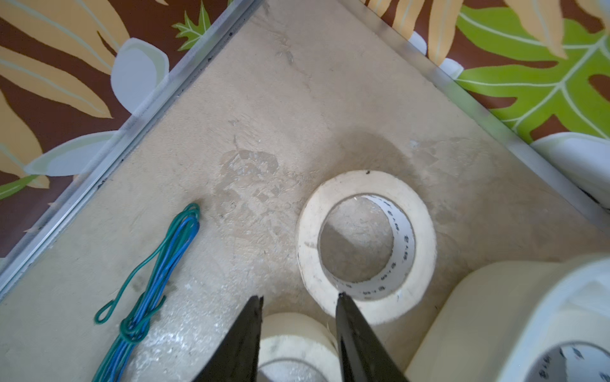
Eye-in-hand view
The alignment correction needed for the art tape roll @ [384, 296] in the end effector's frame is 65 millimetres to the right and 61 millimetres down.
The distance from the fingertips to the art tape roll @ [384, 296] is 103 millimetres.
